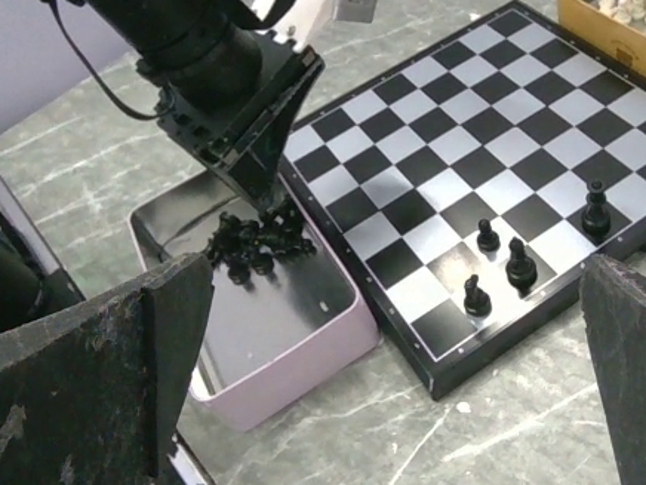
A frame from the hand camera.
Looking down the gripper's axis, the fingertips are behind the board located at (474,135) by 28 cm.
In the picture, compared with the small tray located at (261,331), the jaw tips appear higher.
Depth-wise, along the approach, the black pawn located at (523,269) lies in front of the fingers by 15 cm.
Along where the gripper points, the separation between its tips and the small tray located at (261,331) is 13 cm.
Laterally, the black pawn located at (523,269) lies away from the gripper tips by 7 cm right.
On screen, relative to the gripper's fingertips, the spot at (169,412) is lower.
